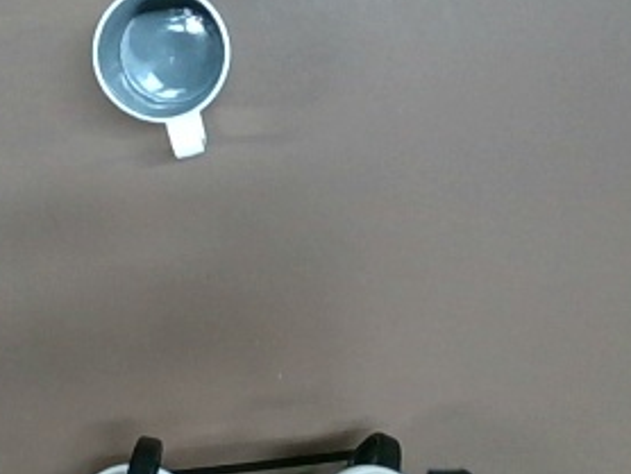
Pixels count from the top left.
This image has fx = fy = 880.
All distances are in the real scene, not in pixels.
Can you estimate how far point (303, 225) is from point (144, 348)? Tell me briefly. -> Around 0.146 metres, point to point.
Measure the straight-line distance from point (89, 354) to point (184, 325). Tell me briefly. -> Close to 0.073 metres.
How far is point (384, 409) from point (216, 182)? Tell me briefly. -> The distance is about 0.207 metres.
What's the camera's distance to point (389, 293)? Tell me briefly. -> About 0.644 metres from the camera.
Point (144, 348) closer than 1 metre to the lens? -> Yep.
